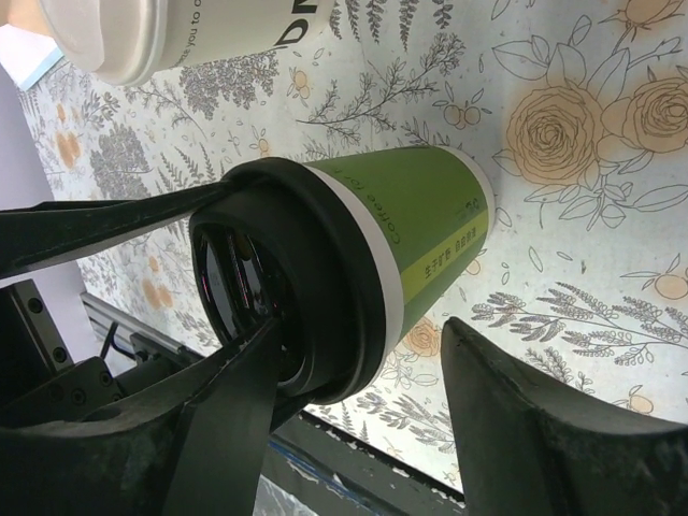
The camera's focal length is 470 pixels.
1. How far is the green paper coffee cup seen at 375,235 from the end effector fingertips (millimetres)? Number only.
28
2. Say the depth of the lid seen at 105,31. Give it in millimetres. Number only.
165
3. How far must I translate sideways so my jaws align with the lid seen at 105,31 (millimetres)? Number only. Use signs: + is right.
-91
